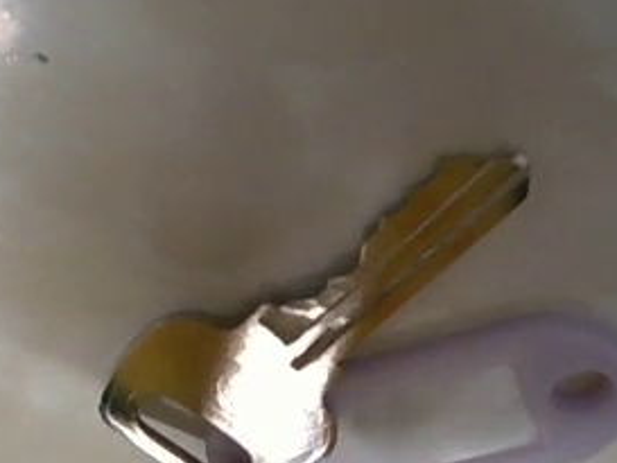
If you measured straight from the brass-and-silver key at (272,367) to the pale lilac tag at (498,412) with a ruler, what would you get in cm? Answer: roughly 2.7 centimeters
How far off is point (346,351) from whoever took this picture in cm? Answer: 9.5 centimeters.
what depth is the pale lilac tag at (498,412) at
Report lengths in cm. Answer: The depth is 10.3 centimeters.
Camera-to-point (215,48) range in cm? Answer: Roughly 7.4 centimeters from the viewpoint.
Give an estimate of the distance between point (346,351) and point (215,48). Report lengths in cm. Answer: approx 3.7 centimeters
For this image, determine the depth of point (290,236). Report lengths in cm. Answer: Approximately 8.7 centimeters.
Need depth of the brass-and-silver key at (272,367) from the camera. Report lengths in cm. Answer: 9.5 centimeters.
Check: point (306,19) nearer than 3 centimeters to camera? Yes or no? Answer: no
